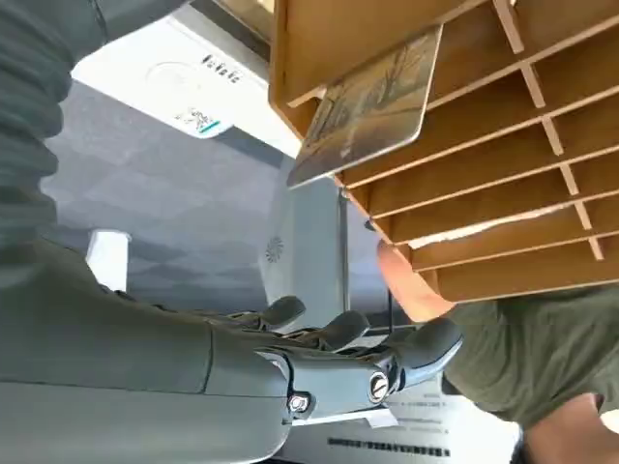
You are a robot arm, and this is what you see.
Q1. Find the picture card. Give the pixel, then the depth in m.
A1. (x=369, y=101), 0.15m

